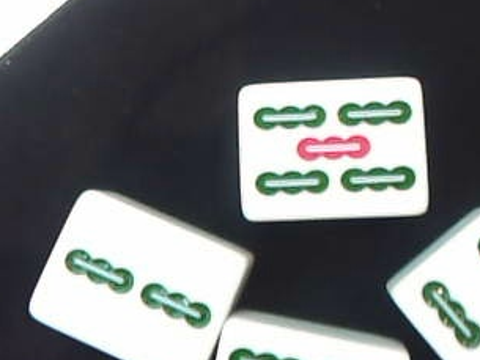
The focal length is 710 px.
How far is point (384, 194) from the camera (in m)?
0.166
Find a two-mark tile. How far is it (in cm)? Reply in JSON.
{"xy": [140, 285], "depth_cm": 16.7}
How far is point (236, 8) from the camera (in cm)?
19.7
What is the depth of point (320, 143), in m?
0.168
